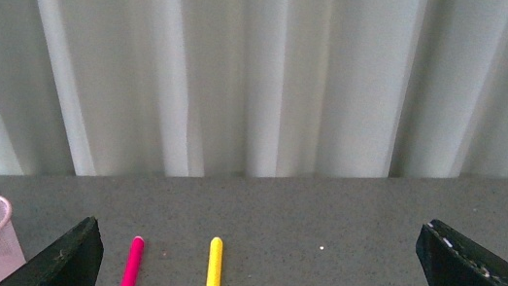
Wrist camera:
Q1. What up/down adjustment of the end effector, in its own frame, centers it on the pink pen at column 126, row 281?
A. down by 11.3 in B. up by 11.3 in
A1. A. down by 11.3 in

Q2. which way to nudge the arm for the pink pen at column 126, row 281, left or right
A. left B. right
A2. A. left

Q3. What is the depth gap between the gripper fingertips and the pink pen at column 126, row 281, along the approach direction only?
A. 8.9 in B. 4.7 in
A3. A. 8.9 in

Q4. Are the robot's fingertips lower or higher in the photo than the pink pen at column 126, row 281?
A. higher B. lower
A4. A. higher

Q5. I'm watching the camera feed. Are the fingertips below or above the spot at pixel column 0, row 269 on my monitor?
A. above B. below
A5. A. above

